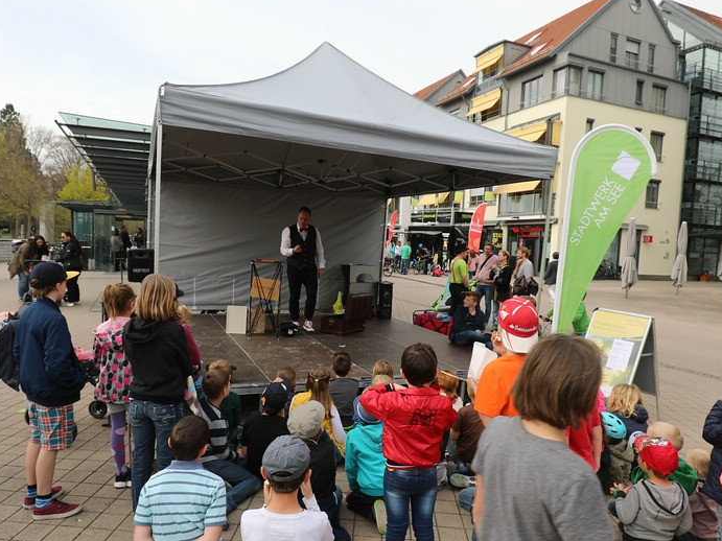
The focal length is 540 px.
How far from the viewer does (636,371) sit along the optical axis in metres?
5.79

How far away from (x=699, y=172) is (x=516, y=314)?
121 ft

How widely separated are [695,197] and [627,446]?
1381 inches

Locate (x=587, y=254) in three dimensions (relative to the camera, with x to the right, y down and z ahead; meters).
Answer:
(2.22, -0.16, 5.40)

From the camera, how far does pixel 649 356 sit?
19.0ft

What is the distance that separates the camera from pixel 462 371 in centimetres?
605

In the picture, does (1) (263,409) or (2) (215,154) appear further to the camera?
(2) (215,154)

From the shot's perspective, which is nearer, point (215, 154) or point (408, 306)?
point (215, 154)

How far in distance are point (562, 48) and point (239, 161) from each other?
2583 centimetres

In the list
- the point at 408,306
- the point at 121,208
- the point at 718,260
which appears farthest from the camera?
the point at 718,260

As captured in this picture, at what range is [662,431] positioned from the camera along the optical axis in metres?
3.35

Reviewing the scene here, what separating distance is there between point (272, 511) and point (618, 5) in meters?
34.9

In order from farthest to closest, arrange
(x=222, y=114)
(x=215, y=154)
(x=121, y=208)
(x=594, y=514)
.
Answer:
(x=121, y=208) > (x=215, y=154) > (x=222, y=114) > (x=594, y=514)

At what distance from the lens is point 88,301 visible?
14.3 meters

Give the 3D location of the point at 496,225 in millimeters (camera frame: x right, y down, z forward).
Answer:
(8385, -2807, 34032)

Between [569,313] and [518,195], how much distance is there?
2796cm

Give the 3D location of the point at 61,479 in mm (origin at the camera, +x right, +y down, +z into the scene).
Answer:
(-2256, 1574, 3954)

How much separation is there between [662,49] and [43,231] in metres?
40.1

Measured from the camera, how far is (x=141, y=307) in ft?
10.3

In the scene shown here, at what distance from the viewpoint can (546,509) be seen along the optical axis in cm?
144

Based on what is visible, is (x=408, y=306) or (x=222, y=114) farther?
(x=408, y=306)

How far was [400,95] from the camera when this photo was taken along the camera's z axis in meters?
6.75

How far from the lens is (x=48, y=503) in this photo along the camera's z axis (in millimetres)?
3361
